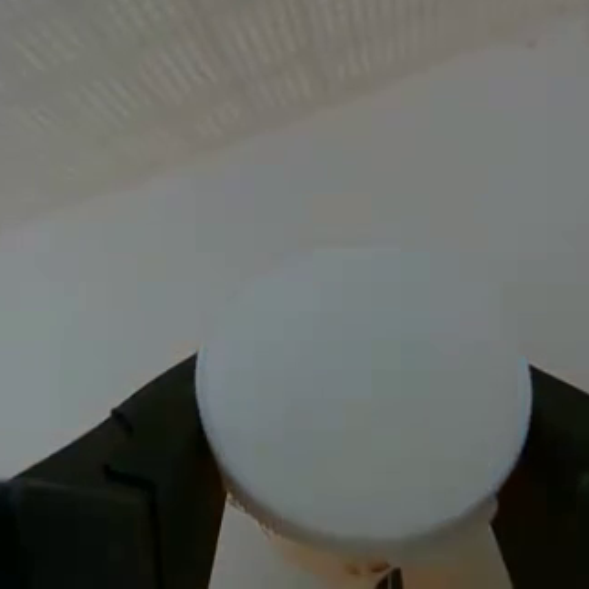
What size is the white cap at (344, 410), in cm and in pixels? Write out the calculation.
True size ≈ 4.1 cm
Endpoints: (219, 465), (511, 339)
Size in pixels = √((511 − 219)² + (465 − 339)²) = 318 px
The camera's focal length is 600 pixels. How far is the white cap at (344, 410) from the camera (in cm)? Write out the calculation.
Distance from the camera = focal length × true size / size in pixels = 600 × 4.1 / 318 = 7.7 cm
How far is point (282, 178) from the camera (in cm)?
18.1
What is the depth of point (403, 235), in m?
0.17
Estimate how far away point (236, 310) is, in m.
0.08
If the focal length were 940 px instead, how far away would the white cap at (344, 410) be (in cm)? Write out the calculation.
Distance from the camera = focal length × true size / size in pixels = 940 × 4.1 / 318 = 12.1 cm
